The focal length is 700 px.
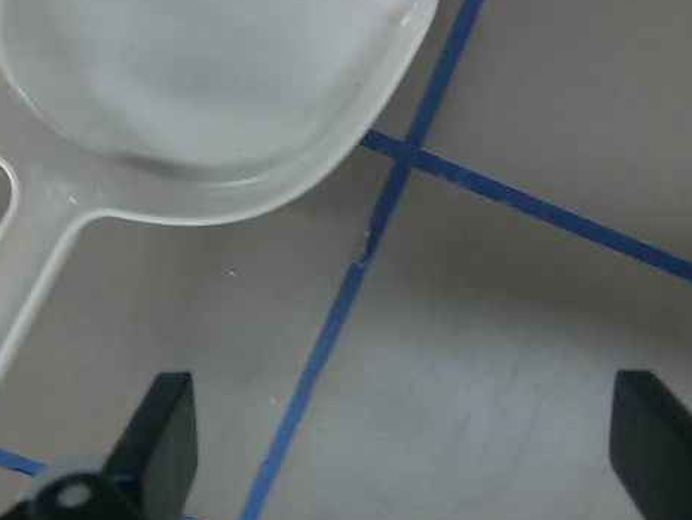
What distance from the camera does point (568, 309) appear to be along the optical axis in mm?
381

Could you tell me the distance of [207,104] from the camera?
1.143 ft

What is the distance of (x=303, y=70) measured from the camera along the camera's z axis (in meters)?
0.347

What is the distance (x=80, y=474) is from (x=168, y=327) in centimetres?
27.5

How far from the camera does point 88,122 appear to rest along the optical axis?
0.347 meters

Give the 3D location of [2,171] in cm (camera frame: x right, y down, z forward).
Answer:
(-17.5, -4.5, 35.2)

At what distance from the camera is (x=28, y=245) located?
323 mm

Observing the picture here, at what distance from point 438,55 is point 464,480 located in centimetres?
23.4

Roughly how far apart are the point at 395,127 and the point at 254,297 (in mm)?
117

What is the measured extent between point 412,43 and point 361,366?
0.171 metres

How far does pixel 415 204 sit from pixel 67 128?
7.11 inches

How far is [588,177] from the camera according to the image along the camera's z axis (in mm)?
368

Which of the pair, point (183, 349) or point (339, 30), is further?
point (183, 349)

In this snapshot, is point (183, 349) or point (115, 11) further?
point (183, 349)

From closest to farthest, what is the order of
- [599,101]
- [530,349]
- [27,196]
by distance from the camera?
1. [27,196]
2. [599,101]
3. [530,349]

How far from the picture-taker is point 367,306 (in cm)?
37.5

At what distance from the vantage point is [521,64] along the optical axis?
13.97 inches

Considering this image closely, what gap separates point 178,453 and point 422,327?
257mm

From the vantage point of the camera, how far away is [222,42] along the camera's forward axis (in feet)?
1.126

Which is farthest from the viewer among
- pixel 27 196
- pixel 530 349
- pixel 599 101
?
pixel 530 349

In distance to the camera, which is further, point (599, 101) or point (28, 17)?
point (599, 101)

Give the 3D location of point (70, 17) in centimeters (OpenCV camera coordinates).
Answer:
(-13.6, -12.0, 33.8)

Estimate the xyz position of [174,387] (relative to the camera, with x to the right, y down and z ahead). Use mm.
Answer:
(-33, 25, 137)
